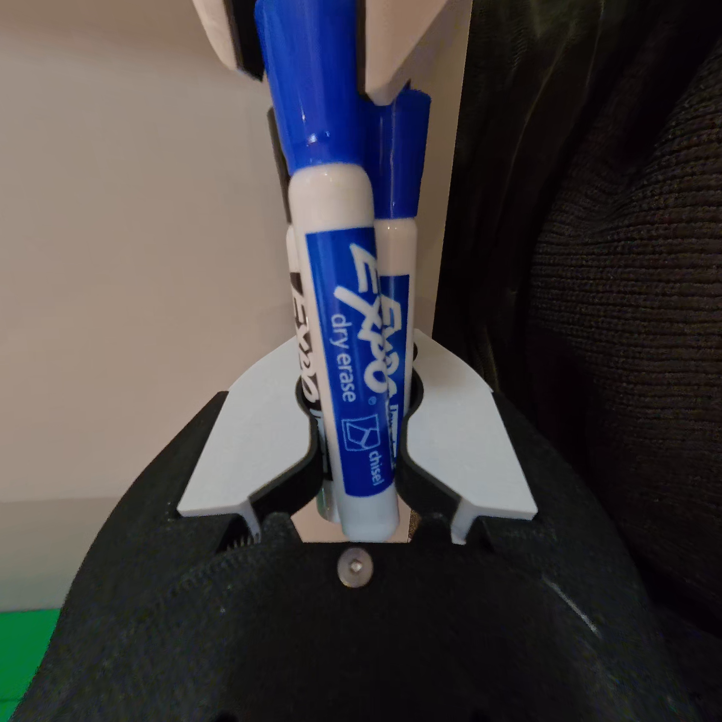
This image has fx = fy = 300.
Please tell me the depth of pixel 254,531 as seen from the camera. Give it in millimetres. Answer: The camera is 65 mm from pixel 254,531.
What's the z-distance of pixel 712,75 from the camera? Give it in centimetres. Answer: Around 13 cm.
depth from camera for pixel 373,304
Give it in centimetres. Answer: Close to 6 cm.
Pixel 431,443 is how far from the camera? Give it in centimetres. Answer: About 8 cm from the camera.
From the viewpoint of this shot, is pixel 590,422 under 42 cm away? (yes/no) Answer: yes
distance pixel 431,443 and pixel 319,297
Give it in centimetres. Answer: Straight line: 5 cm.
